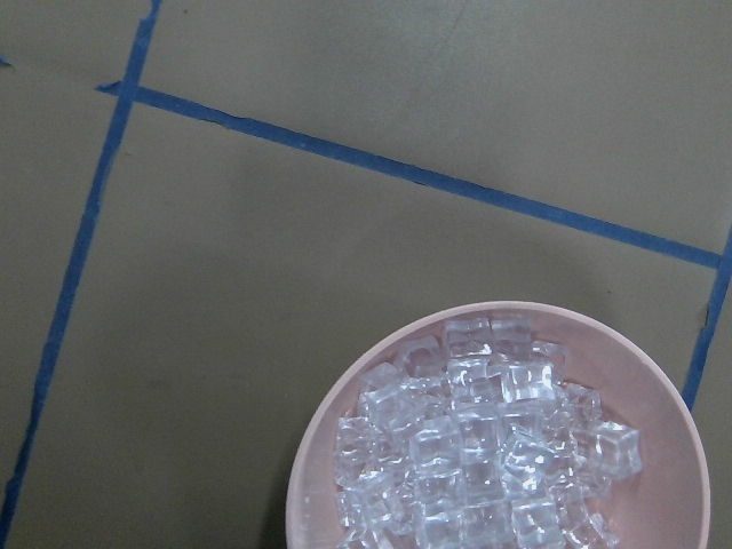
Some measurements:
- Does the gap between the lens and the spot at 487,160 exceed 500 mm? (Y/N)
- N
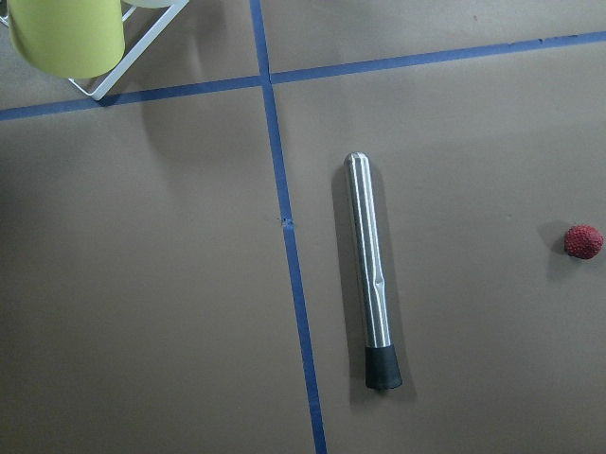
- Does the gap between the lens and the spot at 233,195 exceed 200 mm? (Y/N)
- Y
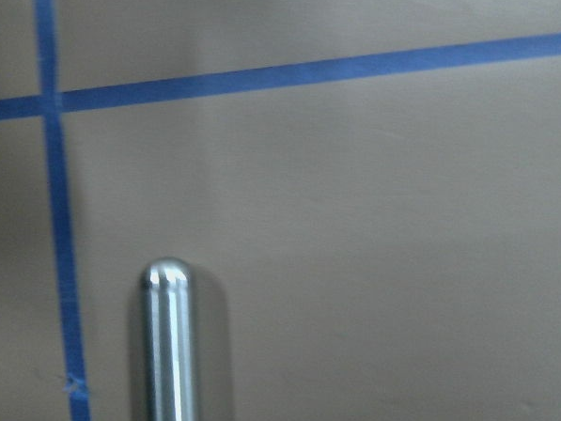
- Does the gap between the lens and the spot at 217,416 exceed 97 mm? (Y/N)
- Y
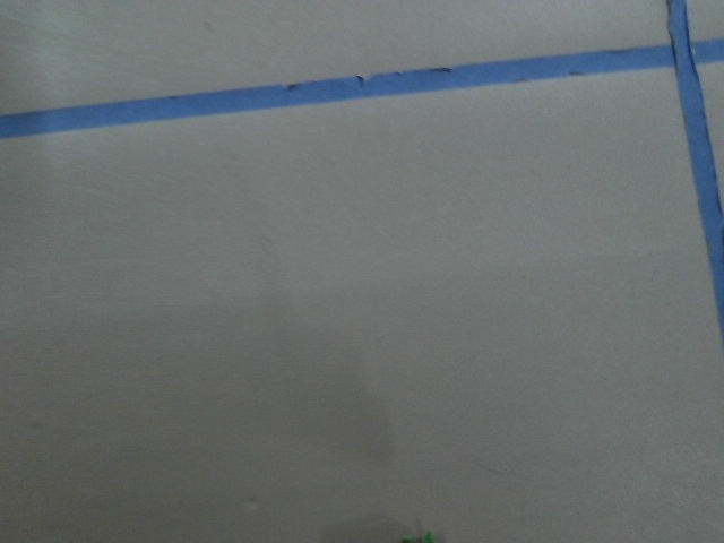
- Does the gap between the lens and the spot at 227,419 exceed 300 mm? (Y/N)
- N
